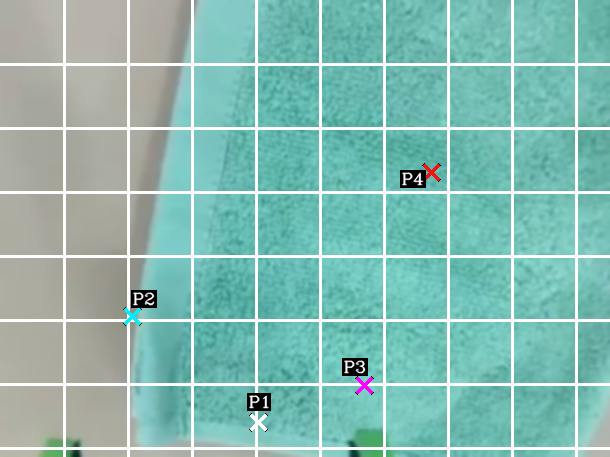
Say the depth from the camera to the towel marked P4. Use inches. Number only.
8.2
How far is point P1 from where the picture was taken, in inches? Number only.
8.5
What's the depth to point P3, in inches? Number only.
8.6
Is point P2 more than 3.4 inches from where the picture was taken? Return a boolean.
true
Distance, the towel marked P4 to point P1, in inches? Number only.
4.1
